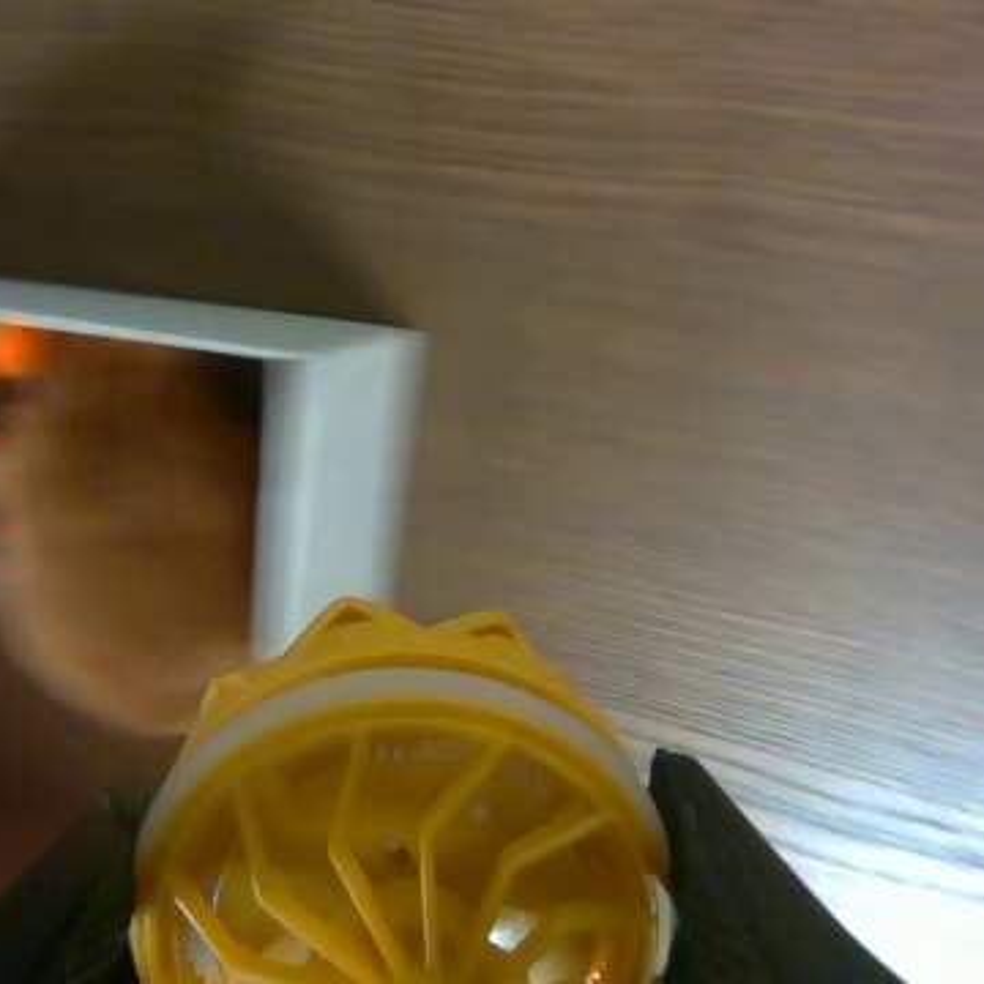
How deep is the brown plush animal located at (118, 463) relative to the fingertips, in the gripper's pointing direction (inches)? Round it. ~6 inches
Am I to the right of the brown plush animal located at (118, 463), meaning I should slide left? yes
